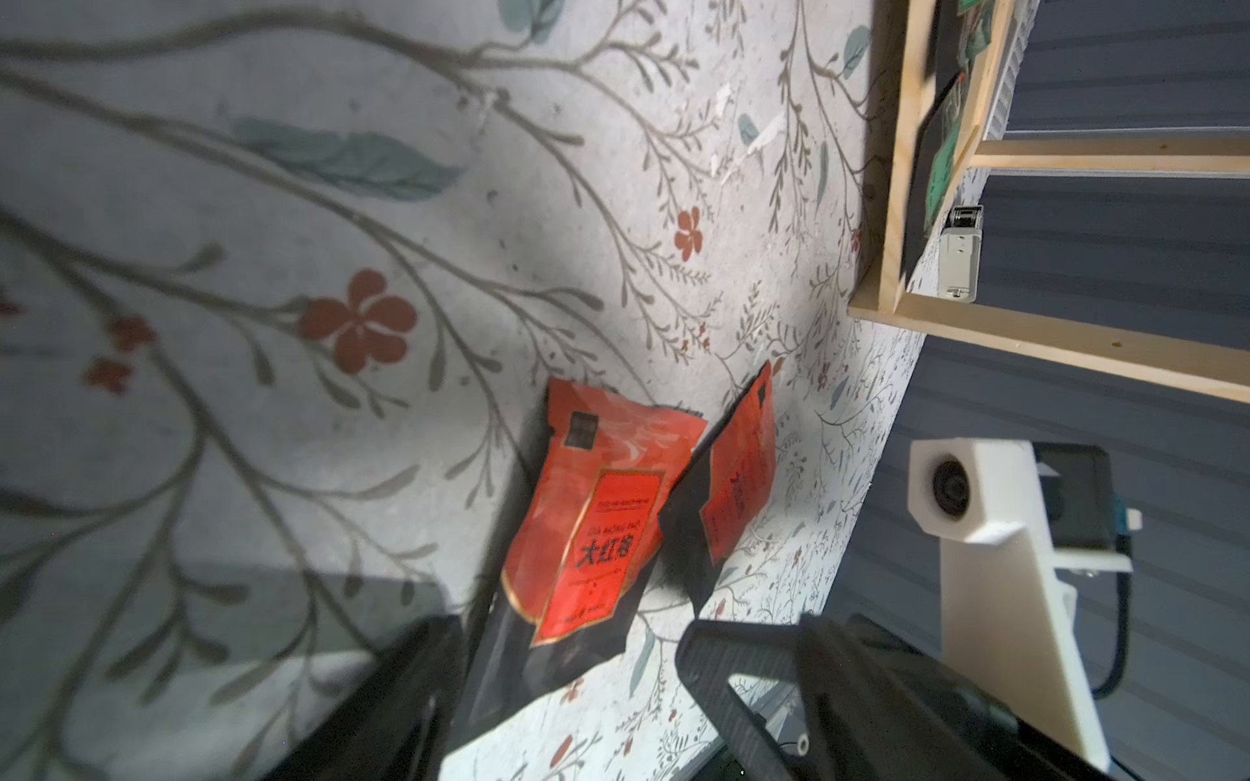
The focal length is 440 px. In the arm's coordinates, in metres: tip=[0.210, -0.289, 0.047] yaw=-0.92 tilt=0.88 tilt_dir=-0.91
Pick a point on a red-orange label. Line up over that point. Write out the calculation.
Red-orange label: pixel (605, 546)
Spot straight below the gripper: (544, 572)
Gap right in the picture ≈ 0.022 m
Gap up in the picture ≈ -0.008 m, ignoring height (the point only appears above the landing spot because of the viewpoint)
Picture right, in the arm's axes = (cos(yaw), sin(yaw)) = (cos(-0.92), sin(-0.92)) = (0.606, -0.796)
Picture up, in the arm's axes = (-sin(yaw), cos(yaw)) = (0.796, 0.606)
Move = gap right × picture right + gap up × picture up = 0.022 × (0.606, -0.796) + (-0.008) × (0.796, 0.606) = (0.007, -0.022) m
New position = tip + move = (0.210, -0.289) + (0.007, -0.022) = (0.217, -0.311) m
Distance to move = √(0.007² + (-0.022)²) = 0.023 m
Lined up before moving (within 0.02 m)? 0.023 ≥ 0.02, so no
